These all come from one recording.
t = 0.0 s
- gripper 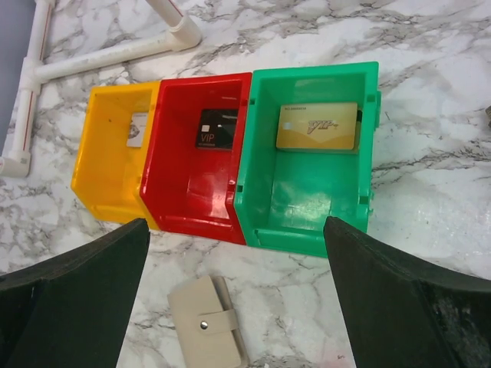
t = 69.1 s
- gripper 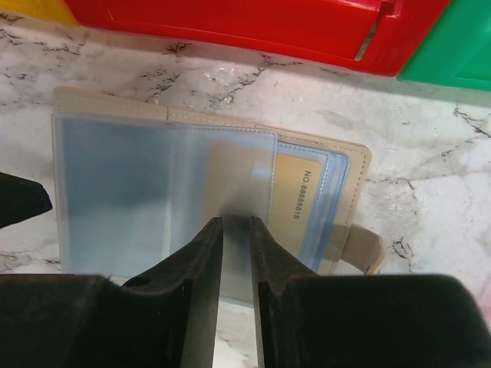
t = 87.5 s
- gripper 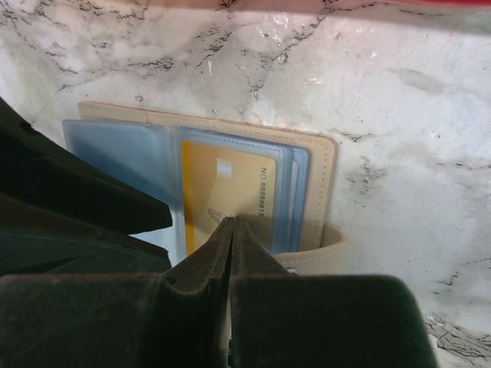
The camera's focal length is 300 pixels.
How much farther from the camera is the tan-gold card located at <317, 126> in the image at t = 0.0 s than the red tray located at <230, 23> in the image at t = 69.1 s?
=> 23.2 cm.
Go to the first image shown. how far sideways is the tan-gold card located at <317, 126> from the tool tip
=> Right 8.5 cm.
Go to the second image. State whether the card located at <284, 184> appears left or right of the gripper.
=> Right.
